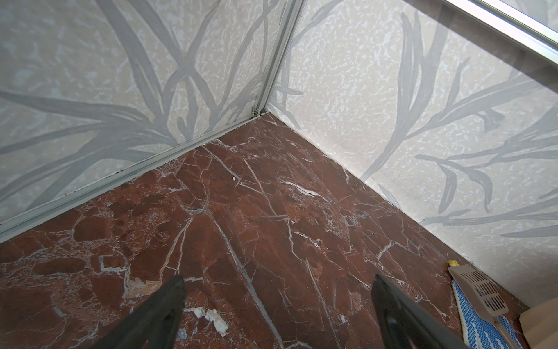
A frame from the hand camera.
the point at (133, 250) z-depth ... 0.24 m
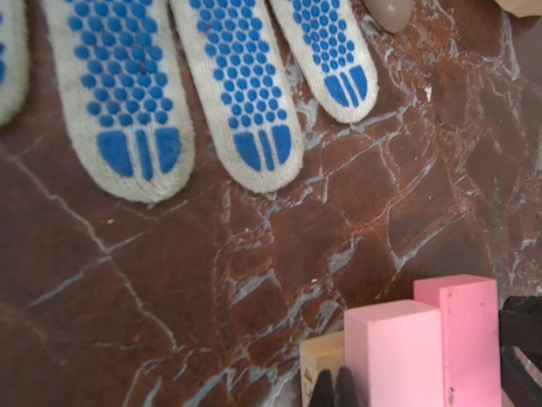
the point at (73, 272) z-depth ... 0.09 m
